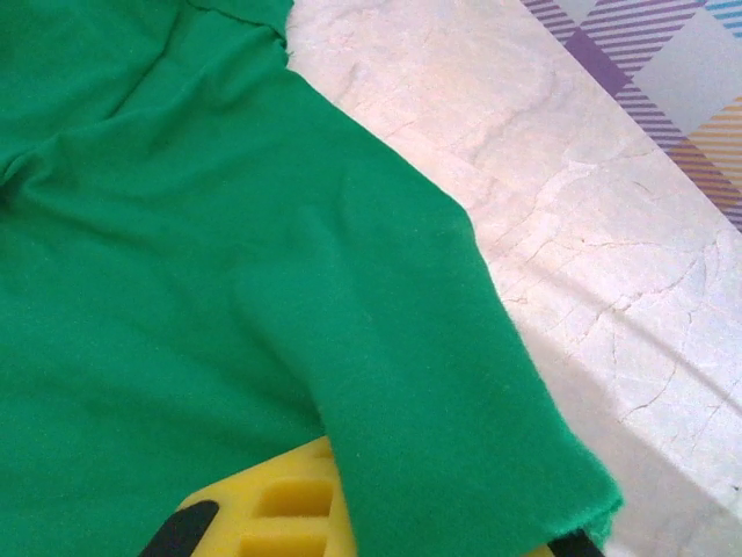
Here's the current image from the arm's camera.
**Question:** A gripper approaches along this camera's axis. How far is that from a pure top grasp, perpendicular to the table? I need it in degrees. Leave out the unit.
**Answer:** 29

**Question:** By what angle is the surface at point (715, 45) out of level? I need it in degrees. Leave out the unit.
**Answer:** 88

